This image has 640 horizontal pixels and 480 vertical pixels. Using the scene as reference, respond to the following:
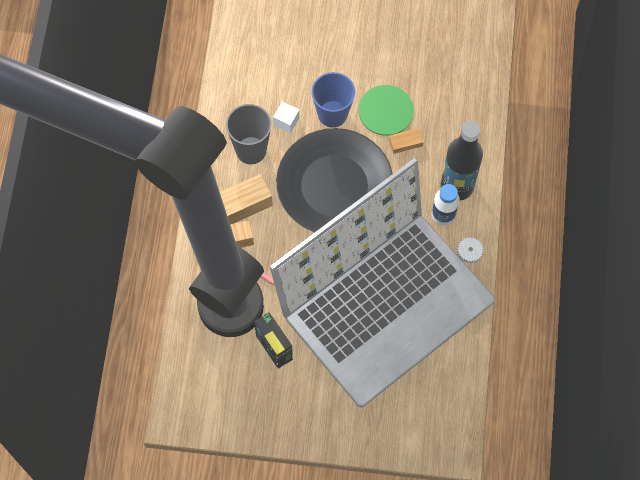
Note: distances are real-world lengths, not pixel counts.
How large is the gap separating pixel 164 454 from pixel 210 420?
0.83 meters

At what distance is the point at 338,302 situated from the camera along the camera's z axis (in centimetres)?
244.9

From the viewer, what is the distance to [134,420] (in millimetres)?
3213

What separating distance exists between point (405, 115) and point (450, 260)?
0.952ft

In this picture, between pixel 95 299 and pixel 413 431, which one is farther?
pixel 95 299

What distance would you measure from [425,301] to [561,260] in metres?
0.98

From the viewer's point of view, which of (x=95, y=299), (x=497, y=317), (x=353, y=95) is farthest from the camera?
(x=497, y=317)

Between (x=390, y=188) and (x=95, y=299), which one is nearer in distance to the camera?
(x=390, y=188)

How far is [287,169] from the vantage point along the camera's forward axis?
2534 millimetres

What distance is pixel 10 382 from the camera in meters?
2.39

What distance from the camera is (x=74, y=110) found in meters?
1.95

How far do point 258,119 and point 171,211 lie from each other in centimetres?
92.8

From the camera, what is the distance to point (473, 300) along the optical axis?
2453 mm

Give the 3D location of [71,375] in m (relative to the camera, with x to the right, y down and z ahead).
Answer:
(-0.502, 0.274, 2.898)

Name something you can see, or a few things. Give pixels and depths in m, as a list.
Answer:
- bottle (463, 160): 2.389 m

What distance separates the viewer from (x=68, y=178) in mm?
2670

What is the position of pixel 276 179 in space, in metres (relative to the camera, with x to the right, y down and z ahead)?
(-0.076, -0.106, 2.520)

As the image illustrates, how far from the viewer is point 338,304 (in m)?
2.45
